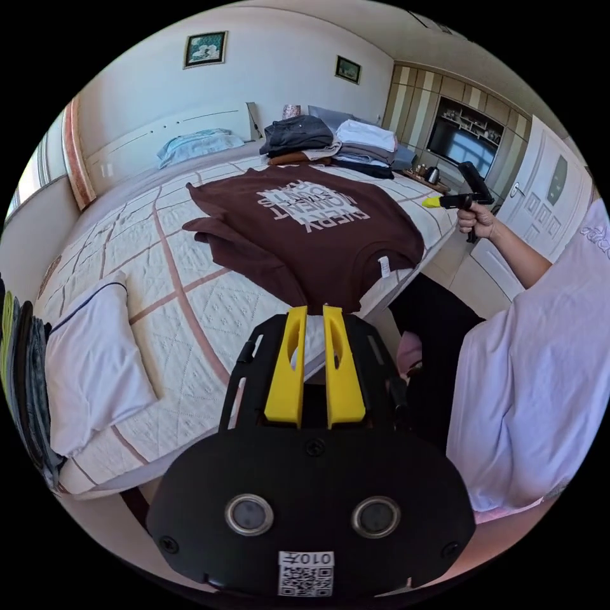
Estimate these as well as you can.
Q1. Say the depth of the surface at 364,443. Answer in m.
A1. 0.047

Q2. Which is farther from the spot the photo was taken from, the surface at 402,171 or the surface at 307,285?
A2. surface at 402,171

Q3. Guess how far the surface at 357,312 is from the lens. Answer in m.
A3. 0.285

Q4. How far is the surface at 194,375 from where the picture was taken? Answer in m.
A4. 0.172

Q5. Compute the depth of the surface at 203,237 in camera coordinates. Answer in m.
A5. 0.265

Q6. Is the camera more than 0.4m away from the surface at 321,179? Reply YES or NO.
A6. YES.

